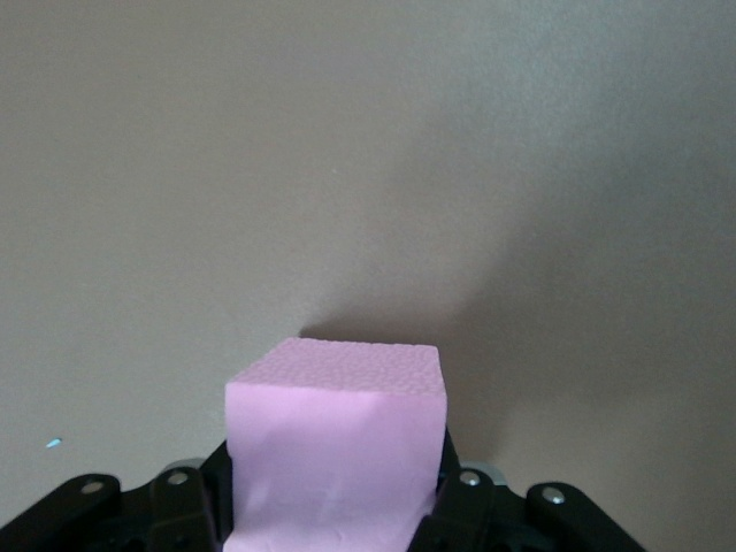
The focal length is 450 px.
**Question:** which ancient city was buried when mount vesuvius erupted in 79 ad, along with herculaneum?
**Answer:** pompeii

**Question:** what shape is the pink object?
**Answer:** it's a boxy block with flat faces and straight edges.

**Question:** Give me the range from the camera to the pink block @ (334,424). I need it in cm.
**Answer:** roughly 11.3 cm

**Question:** What's the distance from my viewpoint to the point at (409,206) in cm?
**Answer:** roughly 17.7 cm

**Question:** What's the range from the camera to the point at (268,152) in cm?
**Answer:** roughly 18.6 cm

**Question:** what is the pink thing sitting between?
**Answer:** it's between the two black gripper fingers.

**Question:** I'd like the distance from the camera to the point at (247,201). I need it in cm.
**Answer:** roughly 18.8 cm

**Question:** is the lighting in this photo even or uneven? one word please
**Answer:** uneven

